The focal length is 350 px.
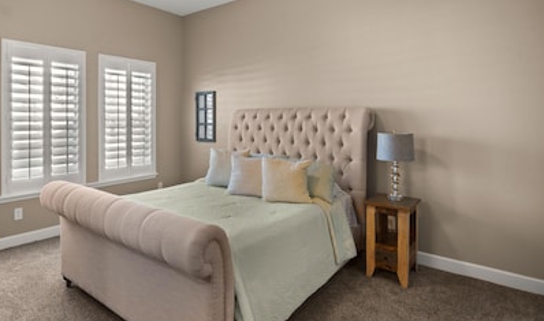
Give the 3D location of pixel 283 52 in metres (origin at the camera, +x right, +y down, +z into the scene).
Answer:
(0.11, -1.28, 4.01)

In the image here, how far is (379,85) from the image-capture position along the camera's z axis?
3.49 m

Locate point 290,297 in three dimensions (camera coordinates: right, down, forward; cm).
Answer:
(9, 84, 232)

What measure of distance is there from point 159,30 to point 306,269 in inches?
148

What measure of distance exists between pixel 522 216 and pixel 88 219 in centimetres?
323

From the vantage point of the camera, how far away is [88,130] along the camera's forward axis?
3.82 m

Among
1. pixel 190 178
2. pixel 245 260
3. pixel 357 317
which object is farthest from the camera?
pixel 190 178

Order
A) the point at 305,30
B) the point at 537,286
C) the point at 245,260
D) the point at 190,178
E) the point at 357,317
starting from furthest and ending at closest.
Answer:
the point at 190,178 > the point at 305,30 > the point at 537,286 > the point at 357,317 > the point at 245,260

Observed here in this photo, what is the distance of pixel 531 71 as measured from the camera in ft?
9.56

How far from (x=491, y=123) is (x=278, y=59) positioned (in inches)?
84.3

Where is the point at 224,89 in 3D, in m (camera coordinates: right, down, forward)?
(-0.66, -0.97, 4.56)

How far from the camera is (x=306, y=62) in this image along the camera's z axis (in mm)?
3870

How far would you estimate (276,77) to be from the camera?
4098 millimetres

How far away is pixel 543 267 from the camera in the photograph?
3042mm

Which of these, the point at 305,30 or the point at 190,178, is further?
the point at 190,178

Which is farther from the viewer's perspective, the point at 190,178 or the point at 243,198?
the point at 190,178

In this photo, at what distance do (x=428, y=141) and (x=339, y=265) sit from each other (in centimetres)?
136

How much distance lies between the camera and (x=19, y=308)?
2.35 m

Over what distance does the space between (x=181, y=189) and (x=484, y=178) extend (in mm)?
2616

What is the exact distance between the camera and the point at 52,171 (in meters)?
3.53

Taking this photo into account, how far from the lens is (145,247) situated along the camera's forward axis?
1.80 meters

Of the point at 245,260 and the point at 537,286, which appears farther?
the point at 537,286

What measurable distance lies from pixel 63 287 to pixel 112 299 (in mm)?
742
